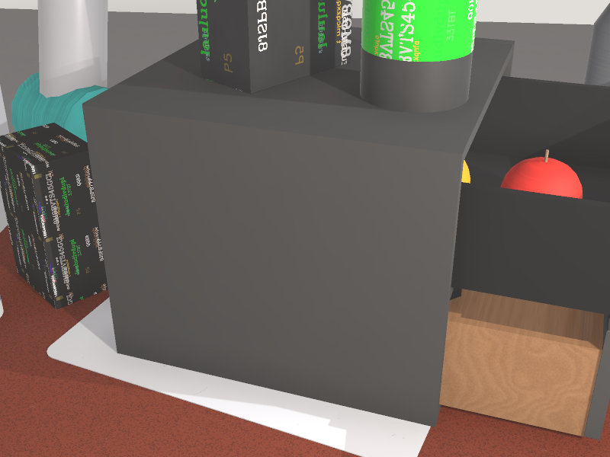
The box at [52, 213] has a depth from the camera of 761 millimetres.
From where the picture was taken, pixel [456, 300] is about 792 millimetres away.
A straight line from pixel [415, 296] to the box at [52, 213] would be 369 millimetres long.
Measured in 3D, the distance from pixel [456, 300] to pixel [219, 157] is 314 millimetres.
